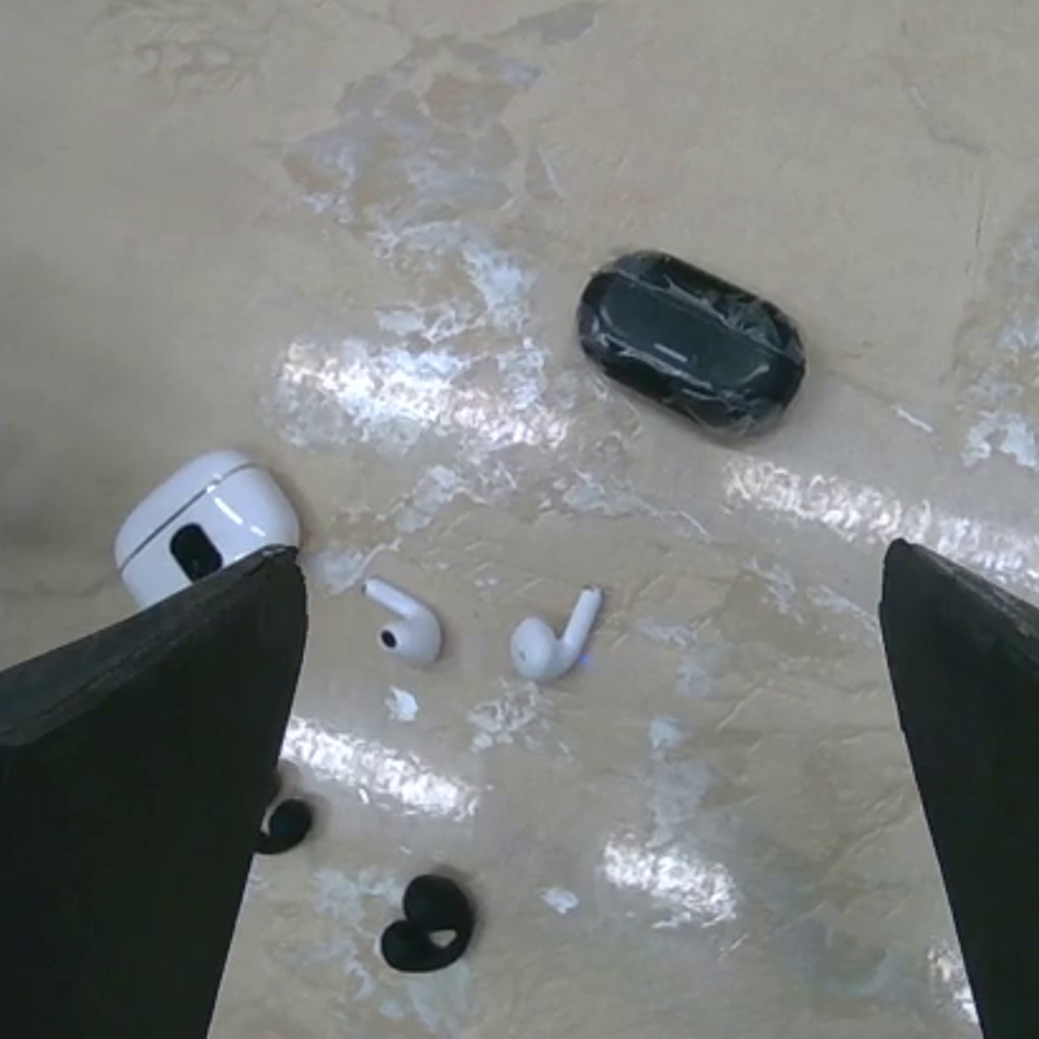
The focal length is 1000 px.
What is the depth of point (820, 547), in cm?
27.8
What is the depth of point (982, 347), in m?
0.280
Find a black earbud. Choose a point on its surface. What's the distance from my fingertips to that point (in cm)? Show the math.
Where the fingertips would meet: pixel (589, 567), depth ≈ 14.9 cm
Black earbud: pixel (441, 911), depth ≈ 27.0 cm
Forward = object depth − fingertip depth = 27.0 − 14.9 = 12.1 cm
Right of the fingertips ≈ -4.2 cm
Down from the fingertips ≈ 10.9 cm
Straight-line distance = √(forward² + right² + down²) = √(12.1² + (-4.2)² + 10.9²) = 16.8 cm
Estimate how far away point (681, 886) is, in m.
0.268
